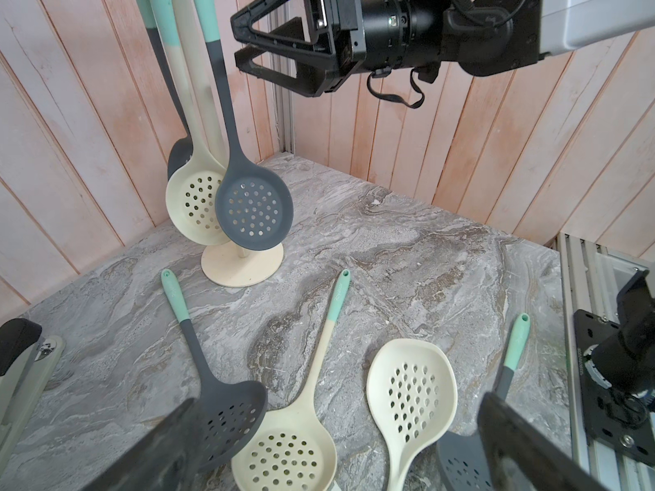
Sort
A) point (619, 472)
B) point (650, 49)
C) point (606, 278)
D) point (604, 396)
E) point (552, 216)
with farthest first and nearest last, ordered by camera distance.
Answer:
point (552, 216)
point (606, 278)
point (650, 49)
point (604, 396)
point (619, 472)

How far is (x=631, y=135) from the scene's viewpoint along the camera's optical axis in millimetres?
451

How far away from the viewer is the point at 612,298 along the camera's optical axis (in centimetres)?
45.3

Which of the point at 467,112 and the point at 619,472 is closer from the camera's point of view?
the point at 619,472

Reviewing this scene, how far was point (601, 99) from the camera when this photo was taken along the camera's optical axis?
0.448 metres

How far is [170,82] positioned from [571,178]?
68.6 centimetres

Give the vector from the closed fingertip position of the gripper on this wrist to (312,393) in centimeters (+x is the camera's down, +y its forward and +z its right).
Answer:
(11.5, 23.7, -2.3)

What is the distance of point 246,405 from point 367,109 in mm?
620

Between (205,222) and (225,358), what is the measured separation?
169 millimetres

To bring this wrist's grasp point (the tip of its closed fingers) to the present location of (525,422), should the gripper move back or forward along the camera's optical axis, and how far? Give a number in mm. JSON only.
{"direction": "back", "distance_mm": 19}

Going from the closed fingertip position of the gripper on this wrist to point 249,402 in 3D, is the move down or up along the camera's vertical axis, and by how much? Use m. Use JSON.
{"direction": "down", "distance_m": 0.112}

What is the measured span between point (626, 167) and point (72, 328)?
926 mm

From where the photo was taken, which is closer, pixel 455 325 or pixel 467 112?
pixel 455 325

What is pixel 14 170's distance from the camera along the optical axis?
0.382 m

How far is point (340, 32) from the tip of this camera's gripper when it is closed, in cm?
23.5

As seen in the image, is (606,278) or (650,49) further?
(606,278)

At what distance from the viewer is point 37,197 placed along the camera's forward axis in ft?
1.337

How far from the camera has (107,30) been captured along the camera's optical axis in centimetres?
42.0

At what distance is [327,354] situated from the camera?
376mm

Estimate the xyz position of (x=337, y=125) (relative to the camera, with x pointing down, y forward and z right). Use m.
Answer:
(-0.292, 0.723, 0.028)

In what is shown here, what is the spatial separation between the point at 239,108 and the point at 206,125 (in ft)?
1.220

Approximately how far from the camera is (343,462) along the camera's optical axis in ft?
0.958

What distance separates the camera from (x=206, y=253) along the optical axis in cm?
49.3

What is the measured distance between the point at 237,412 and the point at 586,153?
700 mm

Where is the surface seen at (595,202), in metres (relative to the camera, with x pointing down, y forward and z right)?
(-0.081, 0.524, 0.537)

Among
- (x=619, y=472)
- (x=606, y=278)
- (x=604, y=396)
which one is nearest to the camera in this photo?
(x=619, y=472)

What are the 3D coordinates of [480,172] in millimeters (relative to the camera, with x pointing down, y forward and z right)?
(-153, 605, 347)
